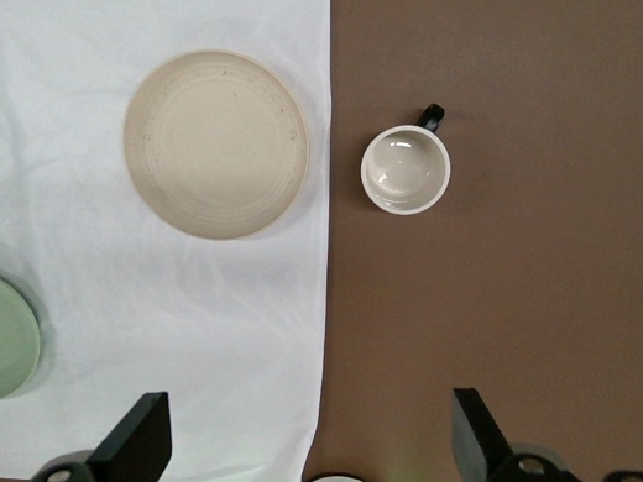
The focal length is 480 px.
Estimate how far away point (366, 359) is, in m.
0.646
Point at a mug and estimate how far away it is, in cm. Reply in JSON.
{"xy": [404, 169], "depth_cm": 58.8}
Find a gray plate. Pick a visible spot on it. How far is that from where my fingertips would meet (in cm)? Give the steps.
Where the fingertips would meet: at (311, 398), depth ~ 16.4 cm
Gray plate: at (218, 143), depth ~ 58.5 cm
Forward = object depth - fingertip depth = 58.5 - 16.4 = 42.1 cm
Right of the fingertips ~ -14.2 cm
Down from the fingertips ~ -15.8 cm
Straight-line distance = sqrt(forward**2 + right**2 + down**2) = sqrt(42.1**2 + (-14.2)**2 + (-15.8)**2) = 47.2 cm
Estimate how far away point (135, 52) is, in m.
0.570
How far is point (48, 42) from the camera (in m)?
0.573
